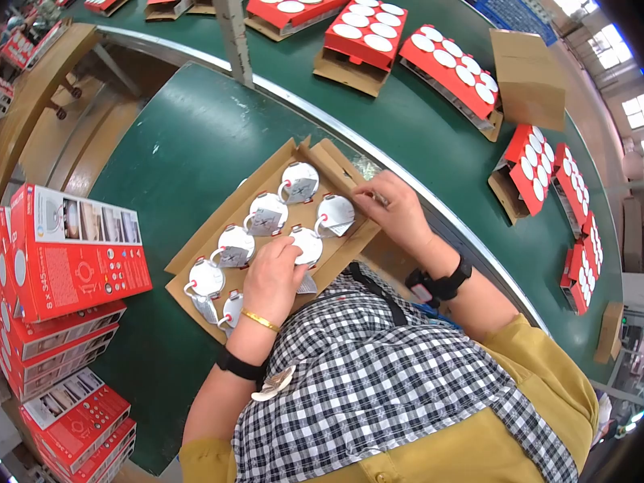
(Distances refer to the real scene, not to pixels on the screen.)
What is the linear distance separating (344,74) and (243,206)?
45.5 centimetres

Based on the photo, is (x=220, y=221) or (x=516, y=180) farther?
(x=516, y=180)

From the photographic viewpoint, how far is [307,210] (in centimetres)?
41.9

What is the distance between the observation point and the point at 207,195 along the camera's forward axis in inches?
18.61

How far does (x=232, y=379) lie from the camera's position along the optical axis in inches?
9.89

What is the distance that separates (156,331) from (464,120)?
1.047 m

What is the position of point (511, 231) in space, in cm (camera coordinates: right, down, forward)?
(60.8, -3.1, 61.6)

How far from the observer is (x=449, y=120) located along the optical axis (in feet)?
1.982

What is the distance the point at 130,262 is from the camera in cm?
37.8

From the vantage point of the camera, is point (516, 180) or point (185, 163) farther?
point (516, 180)

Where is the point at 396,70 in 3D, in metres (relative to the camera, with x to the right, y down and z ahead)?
(0.231, -0.506, 0.582)

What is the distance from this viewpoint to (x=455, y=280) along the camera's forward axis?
0.979 feet

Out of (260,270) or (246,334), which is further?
(260,270)

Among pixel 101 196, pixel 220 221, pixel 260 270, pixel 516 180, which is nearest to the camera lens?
pixel 260 270

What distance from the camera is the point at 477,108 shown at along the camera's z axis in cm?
52.5

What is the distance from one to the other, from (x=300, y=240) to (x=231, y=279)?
13.7cm

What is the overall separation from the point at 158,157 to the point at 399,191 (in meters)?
0.510

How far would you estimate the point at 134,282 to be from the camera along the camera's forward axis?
0.374 metres

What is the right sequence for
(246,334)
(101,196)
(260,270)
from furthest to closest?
(101,196) > (260,270) > (246,334)

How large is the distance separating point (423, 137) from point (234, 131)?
48.2cm

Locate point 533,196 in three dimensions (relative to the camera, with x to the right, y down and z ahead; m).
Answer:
(0.654, -0.136, 0.539)

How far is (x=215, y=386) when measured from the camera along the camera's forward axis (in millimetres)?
245

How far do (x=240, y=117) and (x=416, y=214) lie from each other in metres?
0.422
